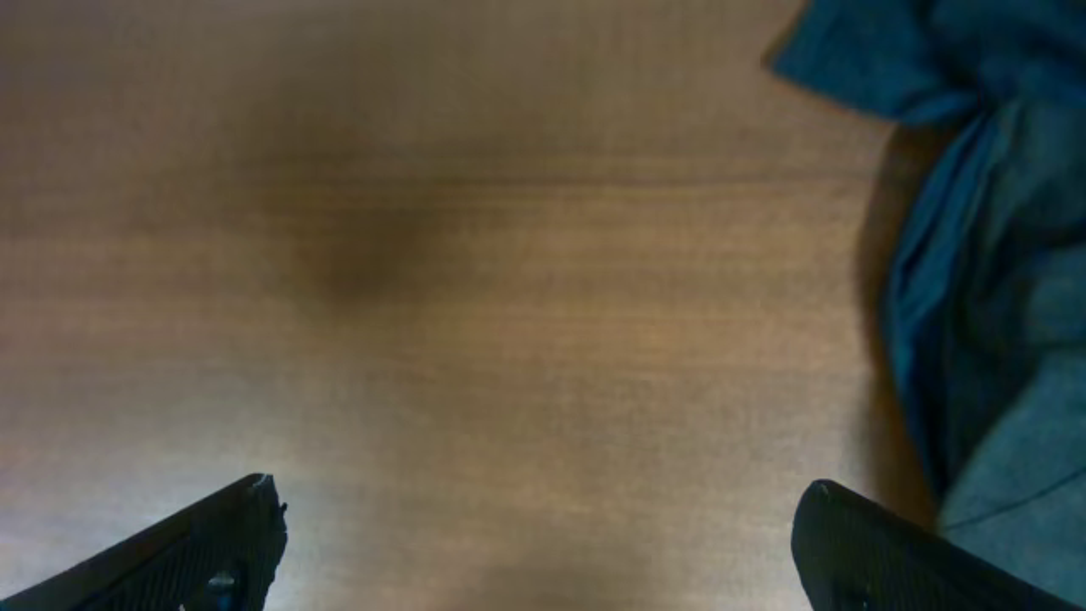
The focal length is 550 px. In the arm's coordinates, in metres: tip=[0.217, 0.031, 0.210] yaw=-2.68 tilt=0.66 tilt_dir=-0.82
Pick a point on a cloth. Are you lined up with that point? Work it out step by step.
Cloth: at (971, 65)
Where the gripper would land, going straight down: (625, 442)
Gap right in the picture ≈ 0.186 m
Gap up in the picture ≈ 0.194 m
Picture right, in the arm's axes = (cos(yaw), sin(yaw)) = (cos(-2.68), sin(-2.68)) = (-0.895, -0.445)
Picture up, in the arm's axes = (-sin(yaw), cos(yaw)) = (0.445, -0.895)
Move = gap right × picture right + gap up × picture up = 0.186 × (-0.895, -0.445) + 0.194 × (0.445, -0.895) = (-0.080, -0.256) m
New position = tip + move = (0.217, 0.031) + (-0.080, -0.256) = (0.137, -0.225) m
Distance to move = √((-0.080)² + (-0.256)²) = 0.268 m
Lined up (within 0.02 m)? 0.268 ≥ 0.02, so no
